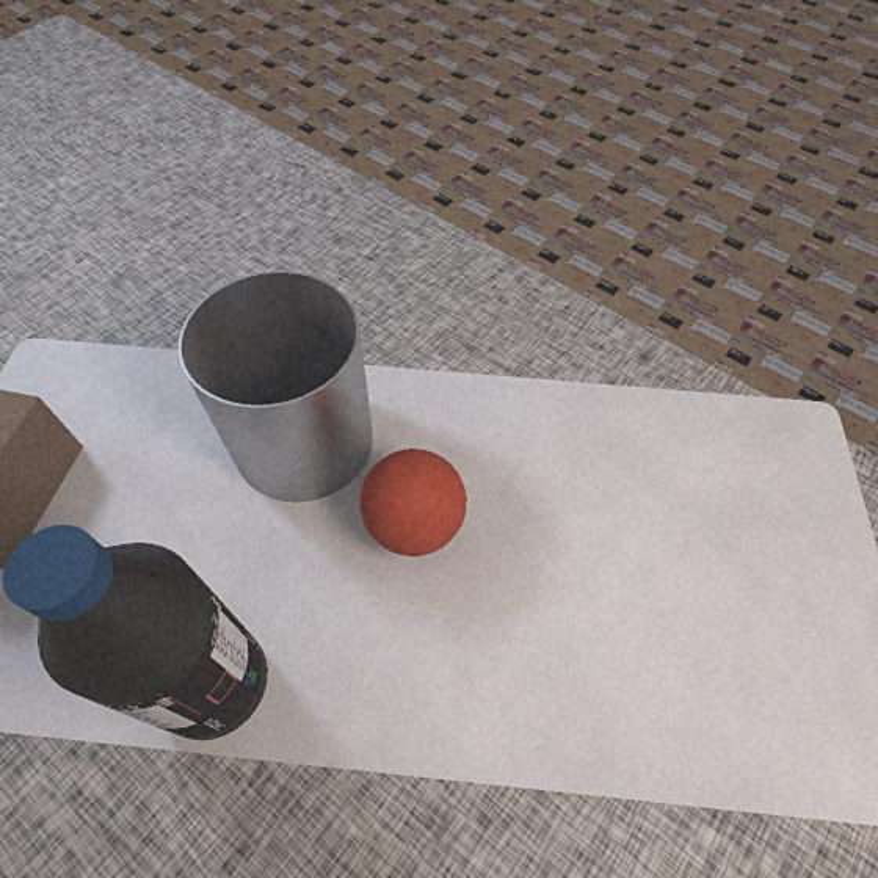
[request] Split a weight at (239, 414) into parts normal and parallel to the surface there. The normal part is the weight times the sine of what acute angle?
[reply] 0 degrees
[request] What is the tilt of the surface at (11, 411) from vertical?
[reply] 90 degrees
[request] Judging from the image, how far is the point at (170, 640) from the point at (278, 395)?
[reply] 254 millimeters
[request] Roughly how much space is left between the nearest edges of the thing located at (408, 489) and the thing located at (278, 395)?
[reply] 21 millimeters
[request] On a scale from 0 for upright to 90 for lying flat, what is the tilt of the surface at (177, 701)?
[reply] 0 degrees
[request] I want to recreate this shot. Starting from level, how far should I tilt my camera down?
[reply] 58 degrees
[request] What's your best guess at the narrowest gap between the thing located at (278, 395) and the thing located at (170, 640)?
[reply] 86 millimeters
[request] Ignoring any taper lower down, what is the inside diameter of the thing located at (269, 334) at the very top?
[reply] 98 millimeters
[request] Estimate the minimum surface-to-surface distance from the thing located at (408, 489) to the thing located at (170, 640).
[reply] 88 millimeters
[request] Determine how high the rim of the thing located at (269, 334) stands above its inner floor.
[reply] 112 millimeters
